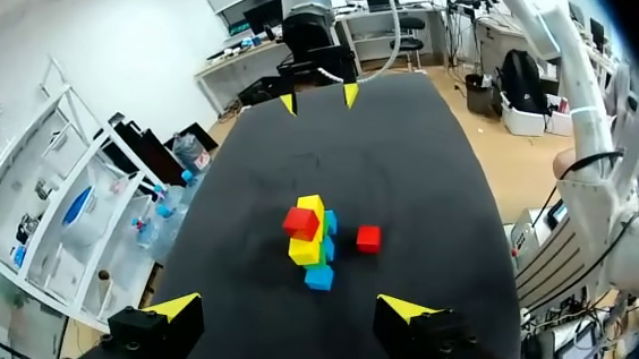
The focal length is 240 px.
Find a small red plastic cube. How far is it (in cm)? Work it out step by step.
Location: (300, 225)
Endpoints: (285, 219), (318, 228)
Size in the image = sqrt((318 - 285)^2 + (228 - 219)^2) = 34 px
Real size ≈ 4.1 cm
Distance from the camera = focal length * real size / size in the image = 240 * 4.1 / 34 = 28.9 cm
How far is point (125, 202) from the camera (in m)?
1.35
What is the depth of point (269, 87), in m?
2.49
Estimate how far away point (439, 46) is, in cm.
180.6
